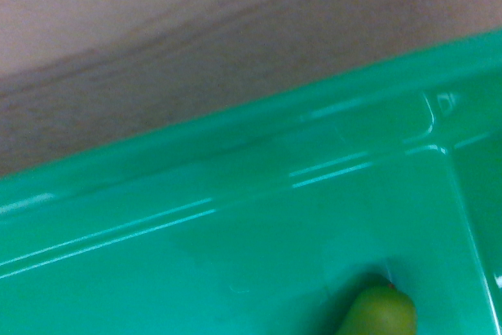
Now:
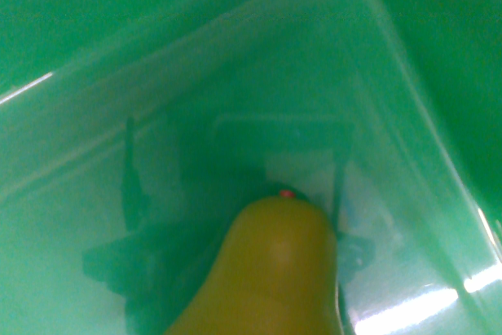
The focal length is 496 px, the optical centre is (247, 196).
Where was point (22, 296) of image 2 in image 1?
[224, 310]
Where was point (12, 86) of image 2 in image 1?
[249, 196]
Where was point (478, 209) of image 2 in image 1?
[495, 315]
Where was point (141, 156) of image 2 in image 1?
[307, 245]
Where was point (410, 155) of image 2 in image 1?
[460, 276]
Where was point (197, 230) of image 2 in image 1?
[329, 293]
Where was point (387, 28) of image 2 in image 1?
[459, 204]
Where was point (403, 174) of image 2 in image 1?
[454, 286]
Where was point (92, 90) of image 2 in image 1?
[289, 206]
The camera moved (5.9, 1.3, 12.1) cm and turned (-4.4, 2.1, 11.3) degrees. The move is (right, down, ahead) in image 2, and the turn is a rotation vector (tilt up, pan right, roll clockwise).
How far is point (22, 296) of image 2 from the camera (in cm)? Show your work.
Same point in image 1: (224, 310)
Lens distortion: small
With the camera's turn undone = (224, 310) rotated by (4.4, -2.1, -11.3) degrees = (225, 275)
Parallax in x = 225 - 22 = 203 px
Pixels from centre = 225 - 247 = -22 px
Depth = (focal length · move right - pixels from centre · move ahead) / parallax = (496 · 5.9 - (-22) · 12.1) / 203 = (2926.4 - (-266.2)) / 203 = 3192.6 / 203 = 15.7 cm
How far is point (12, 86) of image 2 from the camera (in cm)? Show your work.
Same point in image 1: (249, 196)
Lens distortion: small
With the camera's turn undone = (249, 196) rotated by (4.4, -2.1, -11.3) degrees = (227, 159)
Parallax in x = 227 - 12 = 215 px
Pixels from centre = 227 - 247 = -20 px
Depth = (focal length · move right - pixels from centre · move ahead) / parallax = (496 · 5.9 - (-20) · 12.1) / 215 = (2926.4 - (-242)) / 215 = 3168.4 / 215 = 14.7 cm
